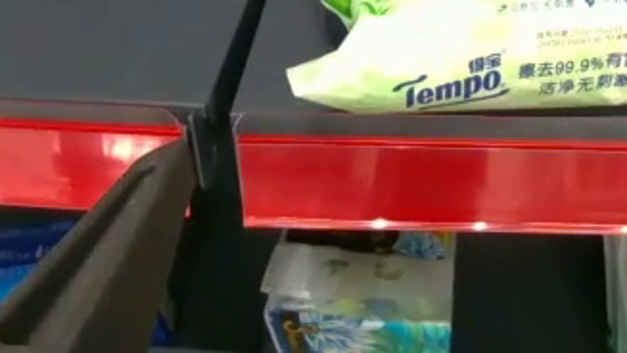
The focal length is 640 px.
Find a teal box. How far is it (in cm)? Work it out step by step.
Location: (359, 305)
Endpoints: (270, 331), (450, 333)
Span in the image = sqrt((450 - 270)^2 + (333 - 331)^2) = 180 px
Physical span: about 13.4 cm
Depth = focal length * physical span / span in the image = 640 * 13.4 / 180 = 47.6 cm
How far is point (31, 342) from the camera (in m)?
0.078
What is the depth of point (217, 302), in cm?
66.3
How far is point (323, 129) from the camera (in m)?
0.242
